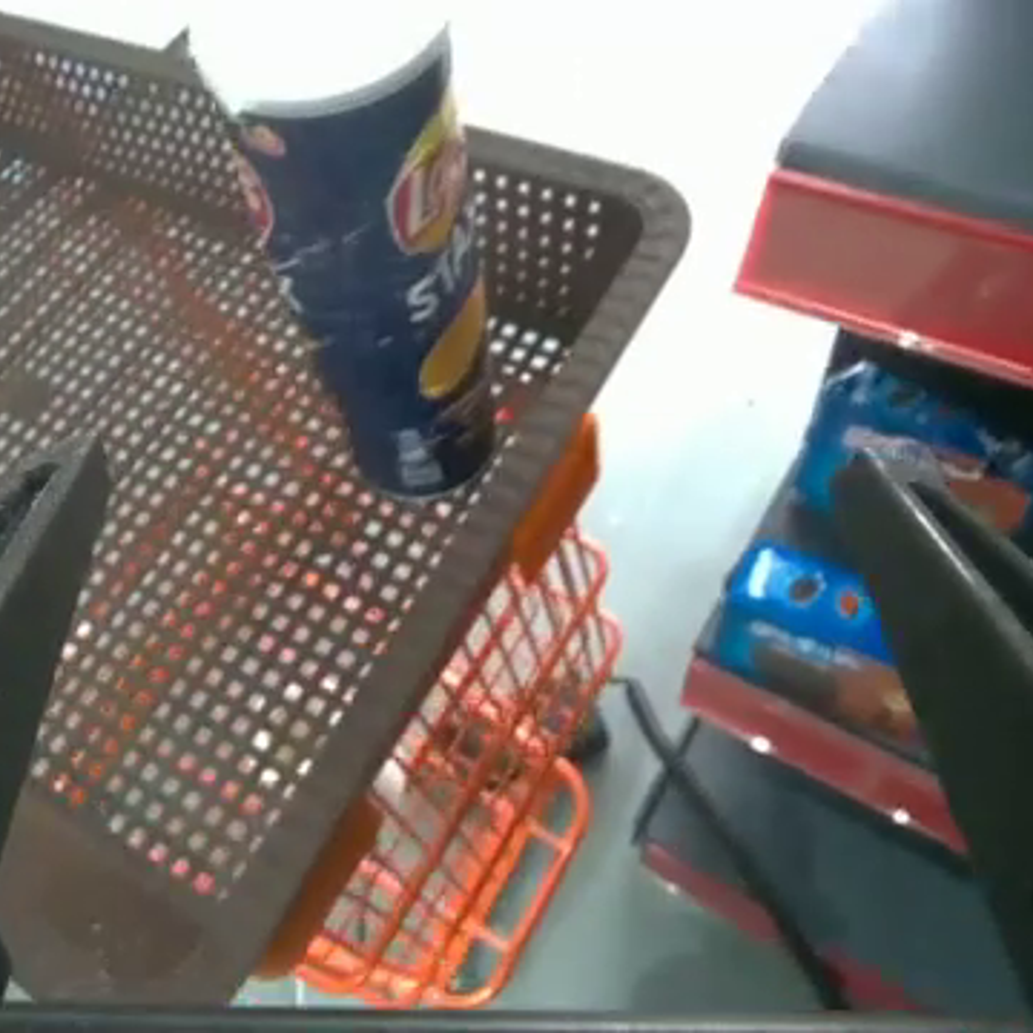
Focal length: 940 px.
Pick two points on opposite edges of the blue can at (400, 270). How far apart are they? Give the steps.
Real size ≈ 6.5 cm
Edges: (286, 290), (481, 257)
Size in pixels = √((481 − 286)² + (290 − 257)²) = 198 px
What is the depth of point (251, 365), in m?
0.451
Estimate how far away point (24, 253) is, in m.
0.512
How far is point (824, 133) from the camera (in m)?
0.283
